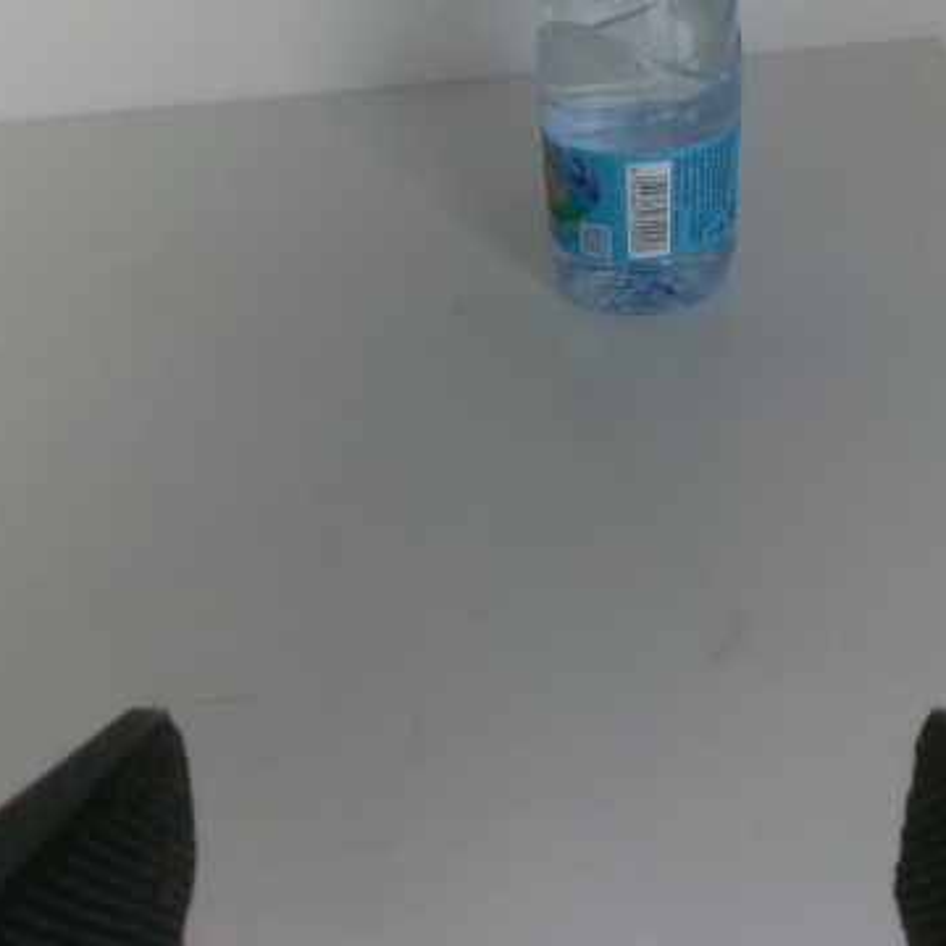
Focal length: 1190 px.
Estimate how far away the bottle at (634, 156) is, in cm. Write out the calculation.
Real size ≈ 6.1 cm
Endpoints: (545, 156), (737, 156)
Apparent size = 737 - 545 = 192 px
Distance from the camera = focal length × real size / apparent size = 1190 × 6.1 / 192 = 37.8 cm
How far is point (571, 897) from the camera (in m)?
0.250
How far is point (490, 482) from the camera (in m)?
0.356
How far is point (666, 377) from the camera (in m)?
0.387
